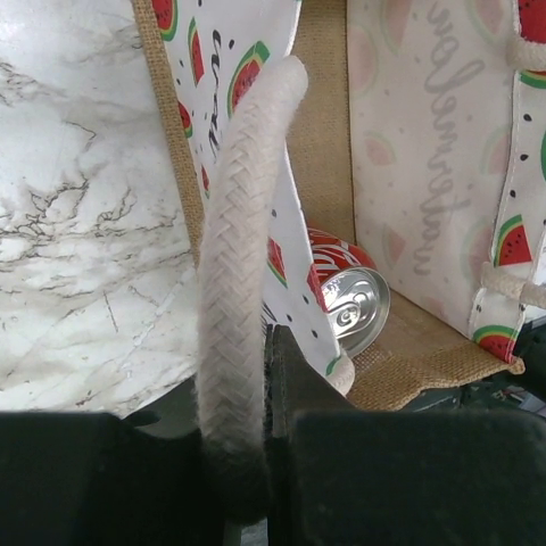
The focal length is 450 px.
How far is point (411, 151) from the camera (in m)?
0.277
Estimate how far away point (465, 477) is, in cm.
3.2
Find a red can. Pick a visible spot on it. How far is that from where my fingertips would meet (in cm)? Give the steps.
Where the fingertips would meet: pixel (262, 334), depth ≈ 14.9 cm
Red can: pixel (347, 298), depth ≈ 22.1 cm
Ahead = object depth - fingertip depth = 22.1 - 14.9 = 7.2 cm
Right of the fingertips ≈ 3.9 cm
Down from the fingertips ≈ -0.9 cm
Straight-line distance = sqrt(ahead^2 + right^2 + down^2) = sqrt(7.2^2 + 3.9^2 + (-0.9)^2) = 8.2 cm
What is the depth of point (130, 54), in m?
0.238
